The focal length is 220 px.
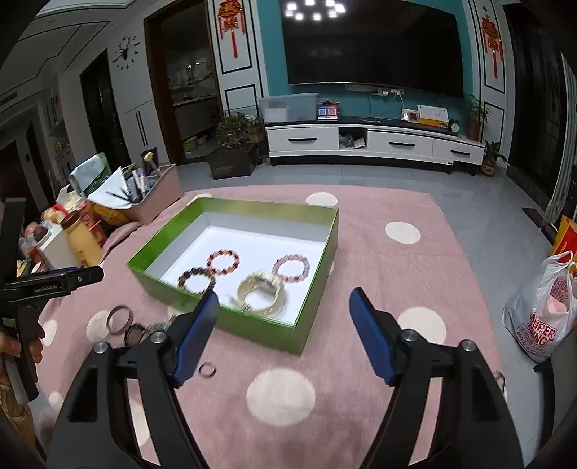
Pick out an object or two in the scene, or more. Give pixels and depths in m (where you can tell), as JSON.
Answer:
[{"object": "yellow jar", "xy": [83, 239]}, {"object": "pale gold bangle", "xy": [262, 292]}, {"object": "dark bead bracelet", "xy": [195, 280]}, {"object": "white plastic bag", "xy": [541, 318]}, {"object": "pink organizer", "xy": [155, 196], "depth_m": 0.525}, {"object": "red bead bracelet", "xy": [223, 260]}]

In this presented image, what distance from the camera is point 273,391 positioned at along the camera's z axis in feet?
0.64

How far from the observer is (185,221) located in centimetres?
39.6

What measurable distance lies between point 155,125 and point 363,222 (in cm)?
284.1

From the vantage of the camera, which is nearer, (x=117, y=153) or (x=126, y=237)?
(x=126, y=237)

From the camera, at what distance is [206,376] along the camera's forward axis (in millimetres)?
212

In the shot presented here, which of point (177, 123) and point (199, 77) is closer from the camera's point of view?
point (177, 123)

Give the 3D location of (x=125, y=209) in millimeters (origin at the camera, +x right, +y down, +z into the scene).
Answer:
(-416, -66, 466)

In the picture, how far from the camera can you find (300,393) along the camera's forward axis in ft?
0.63

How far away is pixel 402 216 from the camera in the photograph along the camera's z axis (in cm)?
41.7

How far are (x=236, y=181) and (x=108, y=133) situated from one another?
3.08 metres

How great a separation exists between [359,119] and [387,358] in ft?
6.48

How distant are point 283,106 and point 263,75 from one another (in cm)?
48.2

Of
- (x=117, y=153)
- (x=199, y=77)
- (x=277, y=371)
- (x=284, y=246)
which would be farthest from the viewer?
(x=199, y=77)

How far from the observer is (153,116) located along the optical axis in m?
2.12

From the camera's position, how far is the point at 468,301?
0.768 ft

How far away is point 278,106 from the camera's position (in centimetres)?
161.4

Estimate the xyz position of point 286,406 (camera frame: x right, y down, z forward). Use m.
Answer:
(0.001, 0.179, 0.181)
